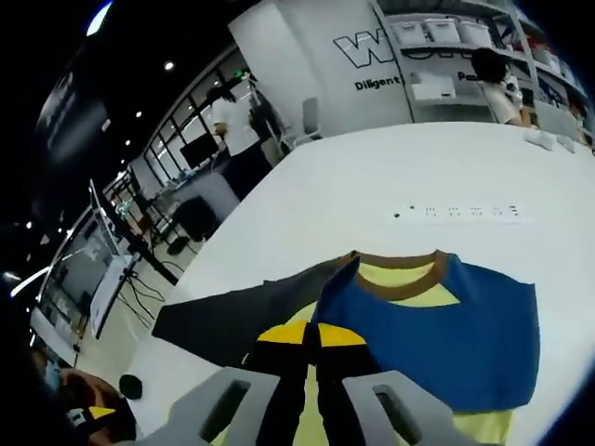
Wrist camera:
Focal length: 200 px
Operator: Depth reading at the spot at 441,360 (m)? Answer in a sentence.
Robot: From where the picture was taken, the spot at 441,360 is about 0.121 m away.
Operator: Please compare the spot at 297,241 and the spot at 410,317 and say which is nearer to the camera. Answer in a sentence.
Robot: Of the spot at 297,241 and the spot at 410,317, the shallower in depth is the spot at 410,317.
Operator: What depth would a depth sensor at the camera report for the spot at 277,252 (m)? Answer in a sentence.
Robot: The distance between the camera and the spot at 277,252 comes out to 0.356 m.
Operator: What's farther from the viewpoint: the spot at 186,131 or the spot at 398,117? Answer in a sentence.
Robot: Of the spot at 186,131 and the spot at 398,117, the one farther from the camera is the spot at 186,131.
Operator: Kindly provide the distance between the spot at 398,117 and the spot at 204,339. Use m. Answer in a sentence.
Robot: A string stretched from the spot at 398,117 to the spot at 204,339 would measure 2.523 m.
